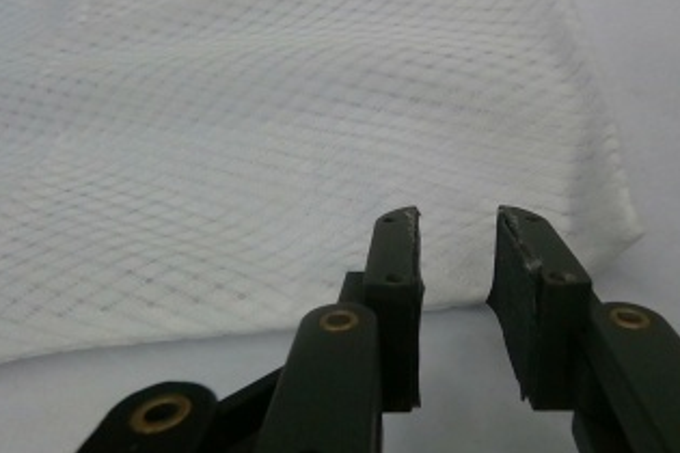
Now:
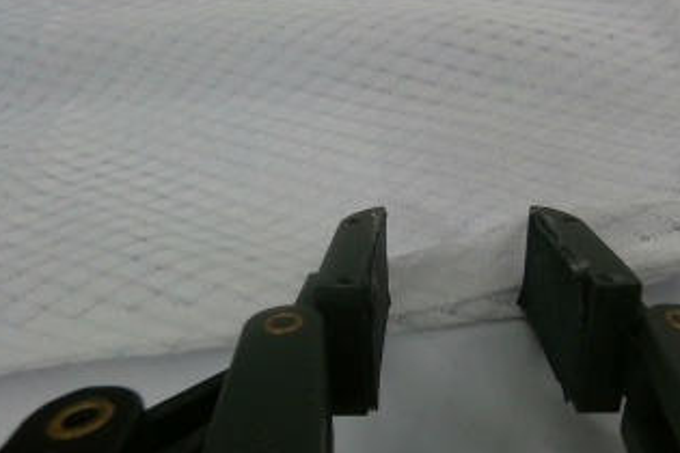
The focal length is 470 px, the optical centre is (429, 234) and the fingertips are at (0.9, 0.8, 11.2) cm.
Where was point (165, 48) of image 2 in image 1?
[139, 85]
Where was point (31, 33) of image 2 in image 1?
[32, 77]
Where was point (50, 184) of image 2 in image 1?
[41, 203]
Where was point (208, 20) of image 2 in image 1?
[174, 60]
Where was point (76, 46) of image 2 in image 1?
[67, 86]
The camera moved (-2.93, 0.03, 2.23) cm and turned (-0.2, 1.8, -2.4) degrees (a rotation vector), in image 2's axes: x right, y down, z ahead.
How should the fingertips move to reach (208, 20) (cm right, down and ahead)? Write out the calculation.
Same point in image 1: (174, 60)
Lens distortion: small
With the camera's turn undone = (174, 60) rotated by (0.2, -1.8, 2.4) degrees = (162, 44)
Parallax in x = 162 - 208 = -46 px
Pixels from centre = 162 - 429 = -267 px
Depth = (focal length * move right - pixels from centre * move ahead) / parallax = (470 * (-2.93) - (-267) * 2.23) / (-46) = (-1377.1 - (-595.41)) / (-46) = -781.69 / (-46) = 17.0 cm
Right of the camera = (x - centre x) * depth / focal length = (208 - 429) * 17.0 / 470 = -8.0 cm
Down from the camera = (y - centre y) * depth / focal length = (20 - 234) * 17.0 / 470 = -7.7 cm
From the fingertips = (right, down, depth) - fingertips = (-8.0, -7.7, 17.0) - (0.9, 0.8, 11.2) = (-8.9, -8.5, 5.8) cm
Is that point where the fingertips would close? no
